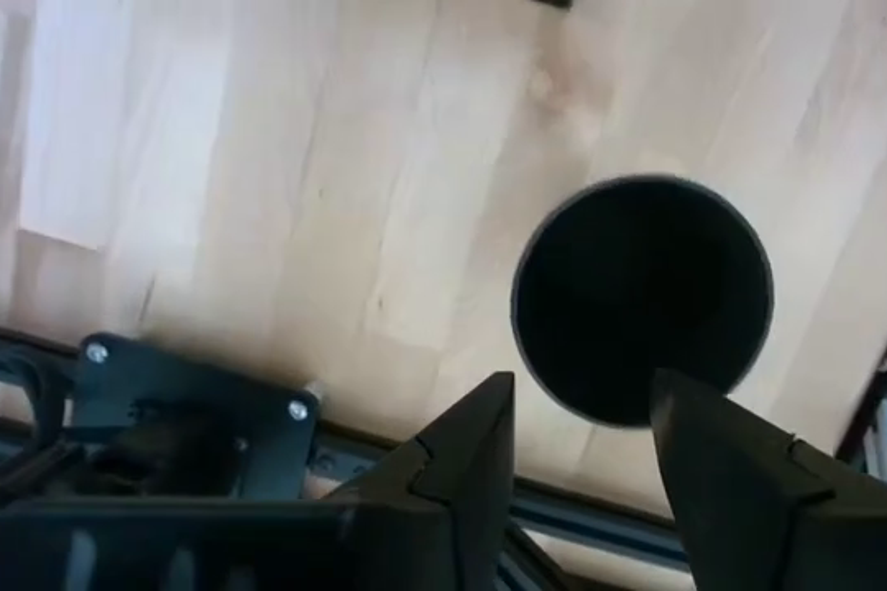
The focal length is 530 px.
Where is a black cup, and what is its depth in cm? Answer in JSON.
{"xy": [625, 297], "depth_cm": 21.7}
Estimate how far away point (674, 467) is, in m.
0.085
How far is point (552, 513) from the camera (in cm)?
30.0
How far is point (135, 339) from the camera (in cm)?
29.5
